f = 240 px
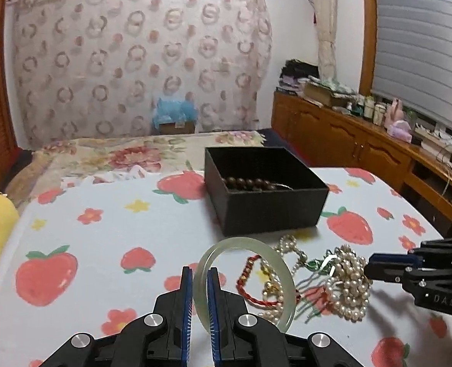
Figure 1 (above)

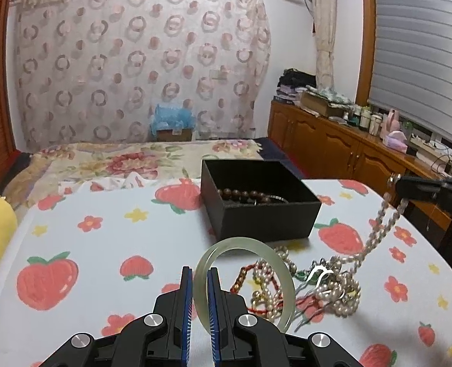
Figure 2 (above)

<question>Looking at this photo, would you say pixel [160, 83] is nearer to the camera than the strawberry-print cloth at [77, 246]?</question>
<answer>nope</answer>
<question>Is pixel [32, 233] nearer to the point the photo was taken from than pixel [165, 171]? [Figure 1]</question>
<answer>yep</answer>
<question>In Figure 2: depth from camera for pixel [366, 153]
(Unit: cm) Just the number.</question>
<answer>132.8</answer>
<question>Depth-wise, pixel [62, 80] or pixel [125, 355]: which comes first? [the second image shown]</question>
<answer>pixel [125, 355]</answer>
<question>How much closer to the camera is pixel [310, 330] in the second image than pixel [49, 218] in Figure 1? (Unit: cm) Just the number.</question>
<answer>7.5</answer>
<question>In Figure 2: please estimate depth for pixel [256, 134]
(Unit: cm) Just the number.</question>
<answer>242.3</answer>
